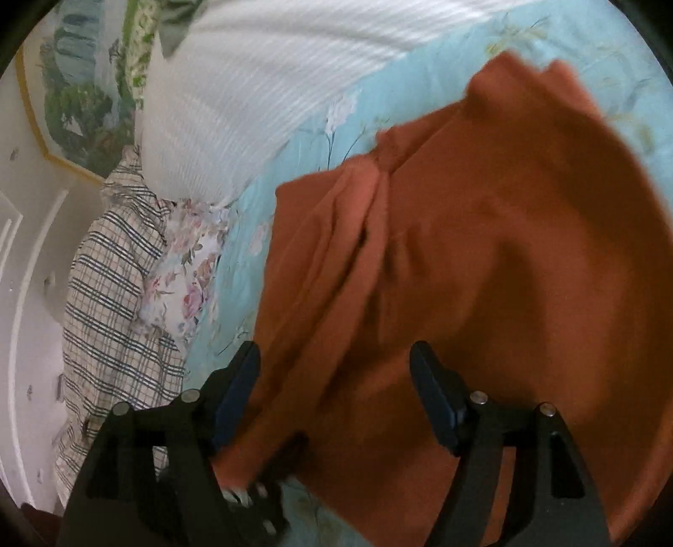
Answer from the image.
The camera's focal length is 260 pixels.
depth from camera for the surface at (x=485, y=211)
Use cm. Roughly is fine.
The depth is 12 centimeters.
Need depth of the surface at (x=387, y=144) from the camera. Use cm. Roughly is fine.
19 centimeters, roughly.
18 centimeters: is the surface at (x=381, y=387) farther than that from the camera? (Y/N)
N
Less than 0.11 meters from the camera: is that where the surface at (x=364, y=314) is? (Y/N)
N
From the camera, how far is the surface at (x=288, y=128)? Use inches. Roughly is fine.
Its depth is about 15 inches.
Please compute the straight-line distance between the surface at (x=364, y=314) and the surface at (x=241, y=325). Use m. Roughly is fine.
About 0.29 meters.
